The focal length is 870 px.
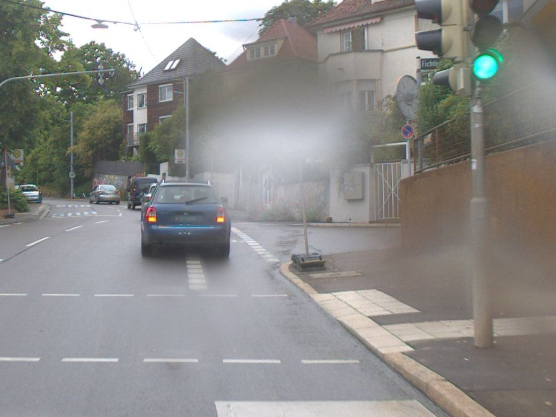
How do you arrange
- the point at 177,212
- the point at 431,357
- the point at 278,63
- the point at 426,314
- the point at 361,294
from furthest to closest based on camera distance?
1. the point at 278,63
2. the point at 177,212
3. the point at 361,294
4. the point at 426,314
5. the point at 431,357

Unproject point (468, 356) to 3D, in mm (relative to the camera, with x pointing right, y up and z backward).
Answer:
(1521, -1129, -7185)

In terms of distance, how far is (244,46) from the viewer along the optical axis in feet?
253

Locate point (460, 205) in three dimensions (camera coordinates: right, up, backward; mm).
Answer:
(2624, 50, -12850)

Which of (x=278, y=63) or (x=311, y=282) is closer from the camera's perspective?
(x=311, y=282)

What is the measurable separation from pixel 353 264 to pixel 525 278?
13.1ft

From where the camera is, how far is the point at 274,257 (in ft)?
53.5

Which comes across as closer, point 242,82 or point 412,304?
point 412,304

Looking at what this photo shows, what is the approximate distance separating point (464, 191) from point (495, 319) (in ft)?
13.3

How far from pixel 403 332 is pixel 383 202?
22.2 metres

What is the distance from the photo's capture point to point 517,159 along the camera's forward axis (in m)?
10.7

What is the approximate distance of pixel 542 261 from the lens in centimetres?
1019

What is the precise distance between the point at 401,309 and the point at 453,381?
343 centimetres

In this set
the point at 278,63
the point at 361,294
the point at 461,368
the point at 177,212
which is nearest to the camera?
the point at 461,368

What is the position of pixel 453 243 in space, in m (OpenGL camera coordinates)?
(2.60, -0.50, -13.24)

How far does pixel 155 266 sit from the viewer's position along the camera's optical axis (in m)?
14.7

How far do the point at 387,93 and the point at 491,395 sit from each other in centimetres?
4327

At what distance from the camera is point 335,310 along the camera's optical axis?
1030cm

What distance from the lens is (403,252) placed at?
15435mm

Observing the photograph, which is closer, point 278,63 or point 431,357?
point 431,357

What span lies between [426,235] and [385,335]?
21.7ft

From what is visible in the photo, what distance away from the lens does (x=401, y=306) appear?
10009 millimetres

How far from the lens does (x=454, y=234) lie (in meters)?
13.2
